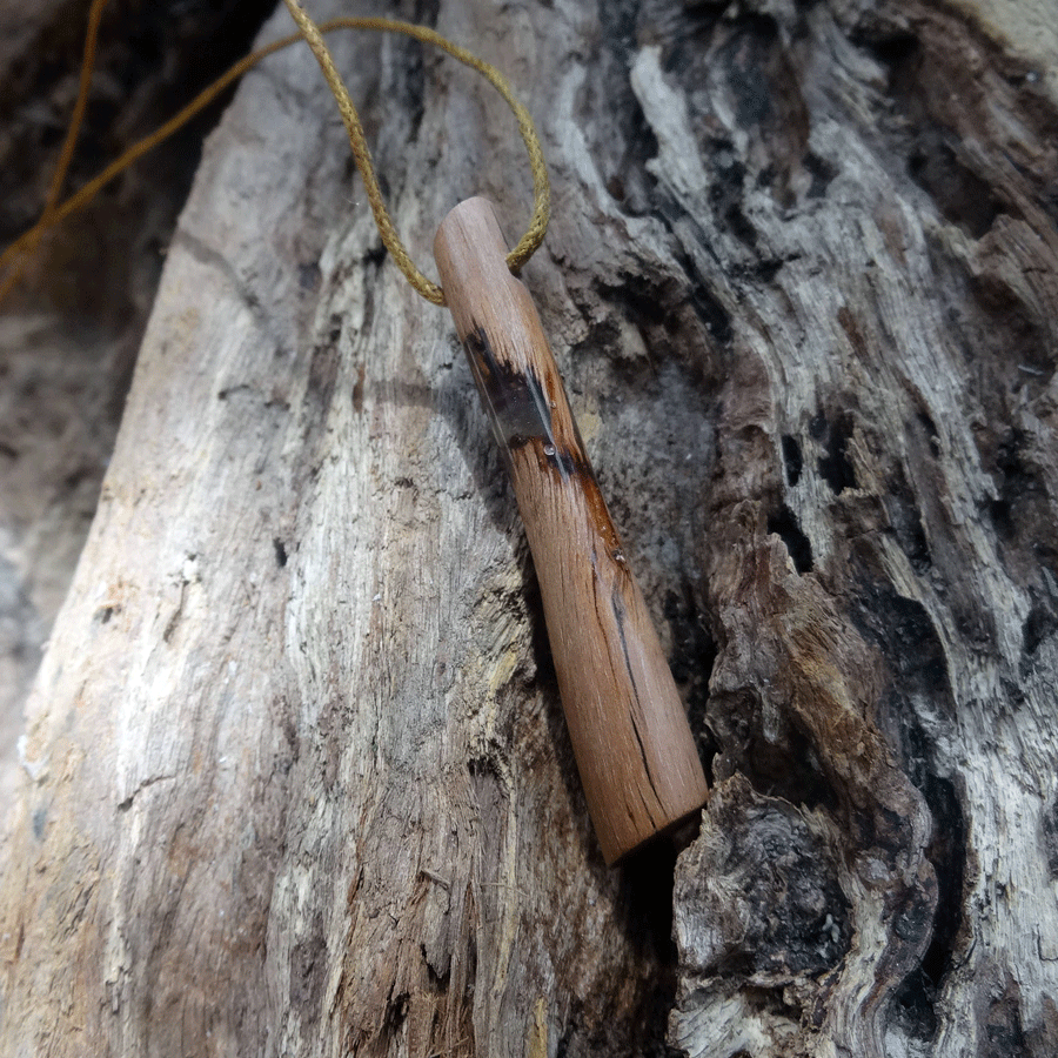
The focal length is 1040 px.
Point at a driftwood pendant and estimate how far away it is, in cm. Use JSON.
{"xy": [570, 551], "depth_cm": 7.9}
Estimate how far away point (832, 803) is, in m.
0.07
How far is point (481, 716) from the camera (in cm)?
8.0
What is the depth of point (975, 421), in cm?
8.5
